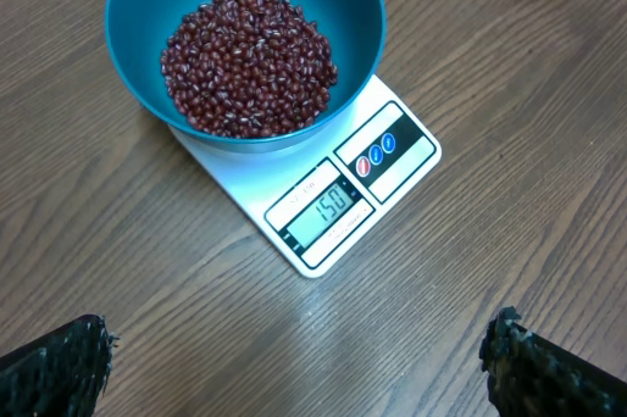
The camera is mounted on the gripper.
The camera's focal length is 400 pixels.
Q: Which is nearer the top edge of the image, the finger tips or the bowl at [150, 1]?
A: the bowl at [150, 1]
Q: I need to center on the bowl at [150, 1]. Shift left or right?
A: left
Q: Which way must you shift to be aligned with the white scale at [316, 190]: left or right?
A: right
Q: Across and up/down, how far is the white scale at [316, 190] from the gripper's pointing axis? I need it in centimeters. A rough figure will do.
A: right by 1, down by 5
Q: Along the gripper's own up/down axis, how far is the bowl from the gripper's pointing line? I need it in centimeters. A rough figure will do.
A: up by 7
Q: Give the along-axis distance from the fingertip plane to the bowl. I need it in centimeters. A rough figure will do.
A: 23
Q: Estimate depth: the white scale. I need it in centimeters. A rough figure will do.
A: 30
